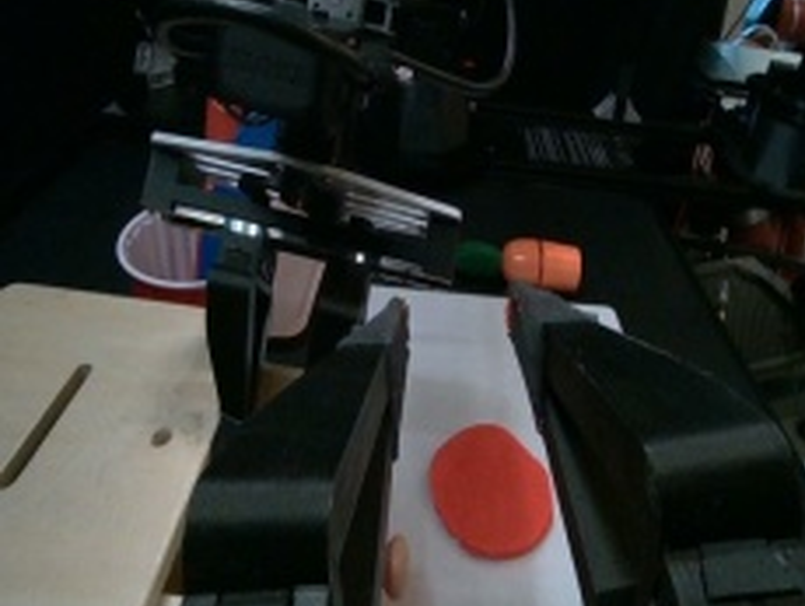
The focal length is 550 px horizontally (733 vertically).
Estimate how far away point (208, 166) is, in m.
0.238
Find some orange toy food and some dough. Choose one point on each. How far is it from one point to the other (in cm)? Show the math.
Orange toy food: pixel (530, 260), depth ≈ 53.1 cm
Dough: pixel (488, 492), depth ≈ 35.8 cm
Gap in the image plane ≈ 11.9 cm
Depth gap = 53.1 - 35.8 = 17.3 cm
Total distance = sqrt(gap in the image plane^2 + depth gap^2) = sqrt(11.9^2 + 17.3^2) = 21.0 cm
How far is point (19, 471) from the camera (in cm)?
22.9
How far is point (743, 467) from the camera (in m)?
0.072
